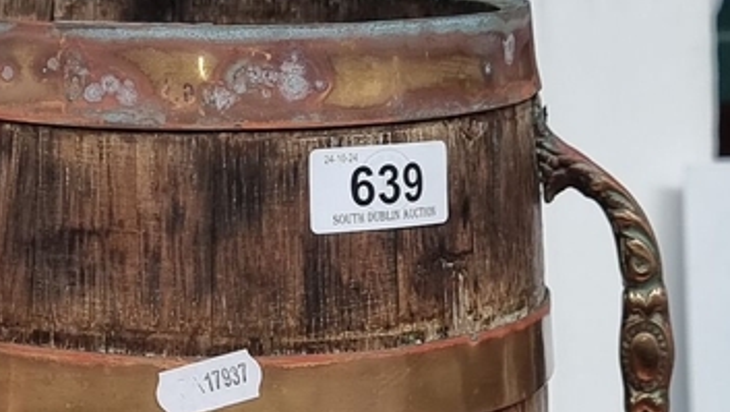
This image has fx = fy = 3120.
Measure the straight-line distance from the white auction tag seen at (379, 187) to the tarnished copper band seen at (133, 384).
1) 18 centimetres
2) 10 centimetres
2
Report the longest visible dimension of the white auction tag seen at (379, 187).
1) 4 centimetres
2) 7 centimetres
1
